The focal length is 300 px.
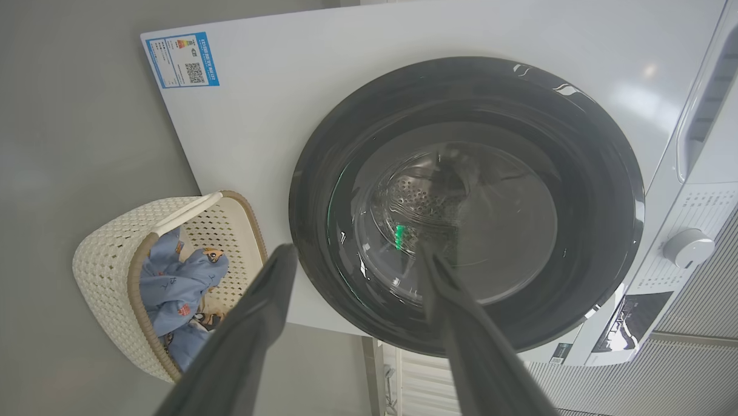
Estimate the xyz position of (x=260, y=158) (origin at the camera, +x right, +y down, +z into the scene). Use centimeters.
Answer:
(-15.6, -7.2, 42.5)

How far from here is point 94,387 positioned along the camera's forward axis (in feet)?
1.172

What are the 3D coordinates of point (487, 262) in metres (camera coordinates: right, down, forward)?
(0.186, 0.085, 0.475)

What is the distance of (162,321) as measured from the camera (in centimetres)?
36.8

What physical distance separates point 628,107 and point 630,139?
0.036 metres

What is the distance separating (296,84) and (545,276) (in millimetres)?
420

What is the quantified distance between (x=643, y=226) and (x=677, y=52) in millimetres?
176

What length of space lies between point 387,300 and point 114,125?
460mm

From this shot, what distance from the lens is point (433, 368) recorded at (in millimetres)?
1617

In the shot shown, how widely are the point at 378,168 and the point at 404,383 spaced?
1689mm

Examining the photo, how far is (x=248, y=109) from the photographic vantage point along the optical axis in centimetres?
38.5

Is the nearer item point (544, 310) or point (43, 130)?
point (43, 130)

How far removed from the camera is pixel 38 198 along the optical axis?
11.54 inches

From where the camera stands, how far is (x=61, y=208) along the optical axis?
315 millimetres

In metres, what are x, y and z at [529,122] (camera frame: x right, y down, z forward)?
(0.169, -0.089, 0.311)

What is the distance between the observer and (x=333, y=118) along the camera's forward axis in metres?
0.337

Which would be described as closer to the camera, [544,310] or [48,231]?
[48,231]

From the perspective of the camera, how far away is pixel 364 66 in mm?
323

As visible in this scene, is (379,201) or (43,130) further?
(379,201)

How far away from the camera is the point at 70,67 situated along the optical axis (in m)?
0.309

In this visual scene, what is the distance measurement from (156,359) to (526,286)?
48.8cm
